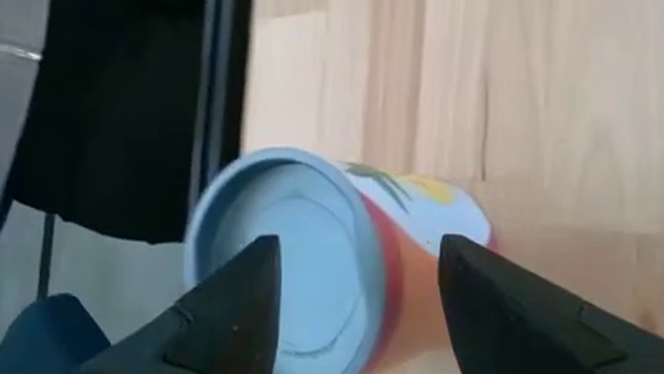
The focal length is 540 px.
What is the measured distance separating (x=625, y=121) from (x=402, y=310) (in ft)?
0.323

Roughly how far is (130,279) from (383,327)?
1337mm

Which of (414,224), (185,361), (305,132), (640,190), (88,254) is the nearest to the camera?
(185,361)

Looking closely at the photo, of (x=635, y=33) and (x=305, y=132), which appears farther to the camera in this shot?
(x=305, y=132)

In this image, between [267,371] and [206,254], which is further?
[206,254]

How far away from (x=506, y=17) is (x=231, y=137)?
0.139 m

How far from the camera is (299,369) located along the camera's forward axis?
0.407 ft

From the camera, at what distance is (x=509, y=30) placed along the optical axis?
187 mm

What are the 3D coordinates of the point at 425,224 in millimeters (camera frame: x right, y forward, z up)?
(25, 142, -10)

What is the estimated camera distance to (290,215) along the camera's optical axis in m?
0.130

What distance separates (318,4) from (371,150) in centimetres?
7.3

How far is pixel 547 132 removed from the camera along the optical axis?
0.584ft

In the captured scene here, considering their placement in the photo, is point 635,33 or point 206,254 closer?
point 206,254

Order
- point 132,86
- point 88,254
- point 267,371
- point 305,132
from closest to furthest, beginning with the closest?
point 267,371 → point 305,132 → point 132,86 → point 88,254

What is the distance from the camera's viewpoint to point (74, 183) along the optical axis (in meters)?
0.490

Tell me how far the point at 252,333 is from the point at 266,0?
0.703 feet

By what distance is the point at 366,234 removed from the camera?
0.115 meters

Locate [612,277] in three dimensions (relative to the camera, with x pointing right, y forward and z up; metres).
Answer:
(0.086, 0.165, -0.028)

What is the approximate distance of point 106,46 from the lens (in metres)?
0.471

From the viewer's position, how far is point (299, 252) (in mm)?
128

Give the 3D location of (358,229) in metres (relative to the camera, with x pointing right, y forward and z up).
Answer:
(0.006, 0.117, -0.009)

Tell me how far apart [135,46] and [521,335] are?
0.469 m

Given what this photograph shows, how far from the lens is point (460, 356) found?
98mm
